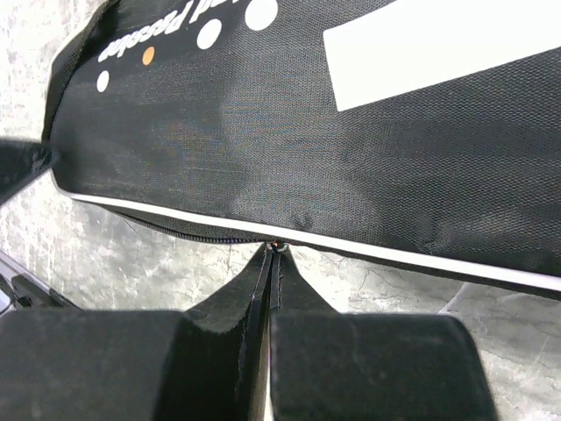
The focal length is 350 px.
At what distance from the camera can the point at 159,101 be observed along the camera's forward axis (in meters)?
0.15

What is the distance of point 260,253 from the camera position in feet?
0.43

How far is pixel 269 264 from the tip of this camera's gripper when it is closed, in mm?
34

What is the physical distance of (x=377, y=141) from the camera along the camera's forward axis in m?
0.11

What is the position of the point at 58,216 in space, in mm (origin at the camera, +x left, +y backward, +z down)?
(224, -333, 7)

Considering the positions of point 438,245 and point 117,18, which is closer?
point 438,245

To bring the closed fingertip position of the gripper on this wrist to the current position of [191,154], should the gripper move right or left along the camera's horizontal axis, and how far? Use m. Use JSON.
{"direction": "left", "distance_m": 0.036}

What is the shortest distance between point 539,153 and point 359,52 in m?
0.06

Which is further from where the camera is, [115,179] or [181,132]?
[115,179]

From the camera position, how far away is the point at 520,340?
5.23 inches

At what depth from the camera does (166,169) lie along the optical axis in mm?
159

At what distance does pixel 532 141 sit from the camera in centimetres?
8.6

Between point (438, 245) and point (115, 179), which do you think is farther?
point (115, 179)

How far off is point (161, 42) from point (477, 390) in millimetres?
169

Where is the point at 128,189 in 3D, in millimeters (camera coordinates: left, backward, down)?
(81, -176, -10)

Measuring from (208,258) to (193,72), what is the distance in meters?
0.12

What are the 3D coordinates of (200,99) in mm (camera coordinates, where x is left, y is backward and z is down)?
(36, -143, -45)

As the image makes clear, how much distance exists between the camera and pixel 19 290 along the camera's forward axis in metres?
0.42

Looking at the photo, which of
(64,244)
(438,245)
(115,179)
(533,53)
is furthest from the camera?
(64,244)

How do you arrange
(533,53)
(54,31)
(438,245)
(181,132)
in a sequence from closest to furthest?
(533,53), (438,245), (181,132), (54,31)

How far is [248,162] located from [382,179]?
0.05 metres

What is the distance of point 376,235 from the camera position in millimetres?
117

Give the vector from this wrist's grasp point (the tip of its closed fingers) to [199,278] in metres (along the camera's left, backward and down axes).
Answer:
(0.054, -0.085, 0.029)

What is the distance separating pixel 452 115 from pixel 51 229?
38.8cm

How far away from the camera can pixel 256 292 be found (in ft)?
0.30

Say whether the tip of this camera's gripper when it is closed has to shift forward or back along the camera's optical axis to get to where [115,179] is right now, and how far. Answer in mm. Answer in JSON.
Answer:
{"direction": "forward", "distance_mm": 31}

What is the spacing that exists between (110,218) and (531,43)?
288 mm
